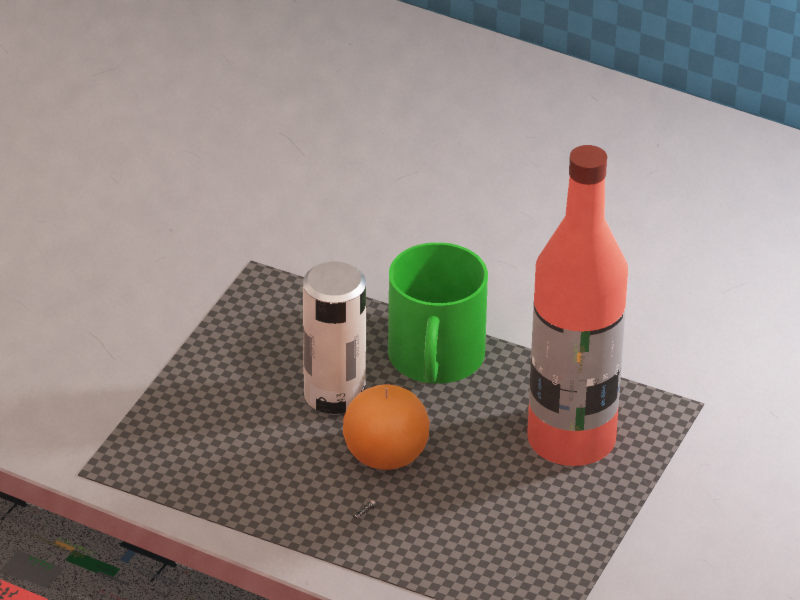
Please work out how wide the can is. Roughly is fine. Don't use digits. five centimetres
Please work out how wide the mug is. Roughly is fine. Don't use digits. eight centimetres
Please work out how wide the bottle is. Roughly is fine. Don't use digits. seven centimetres
